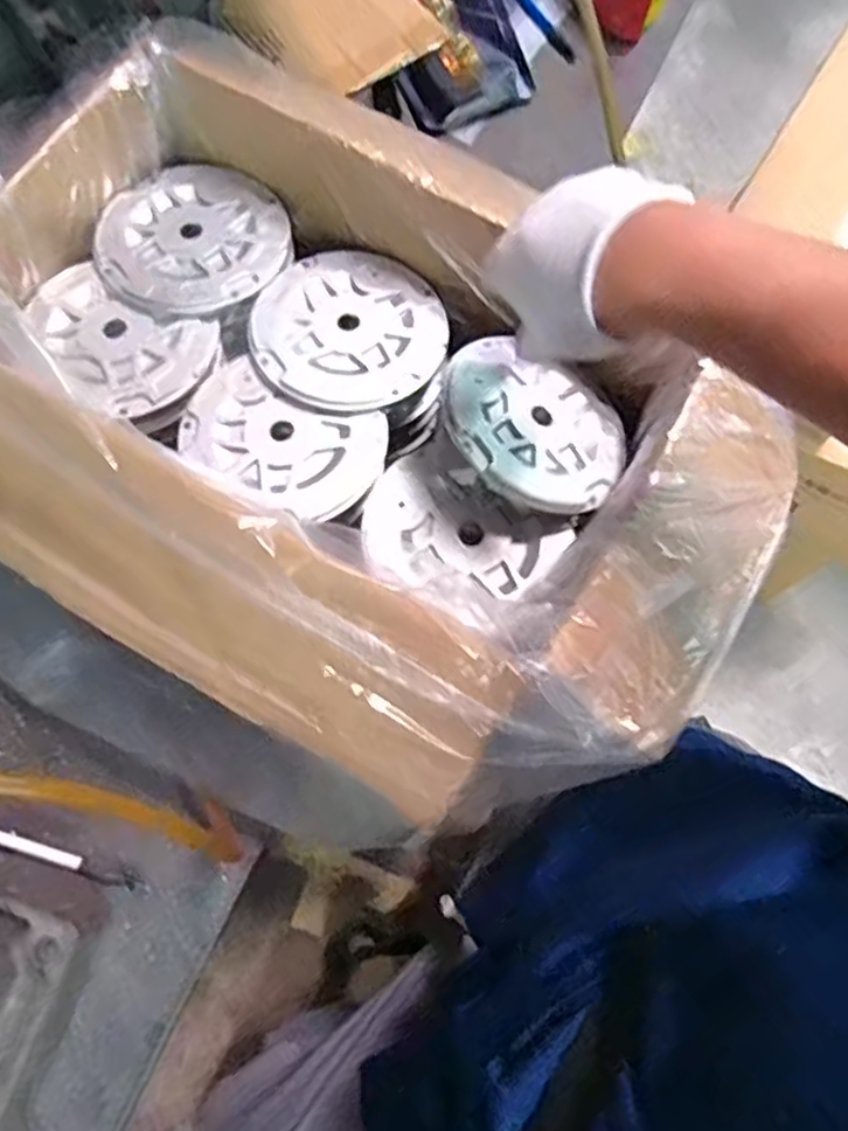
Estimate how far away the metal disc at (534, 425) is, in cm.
52.1
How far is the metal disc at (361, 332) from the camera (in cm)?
55.4
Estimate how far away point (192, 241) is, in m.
0.56
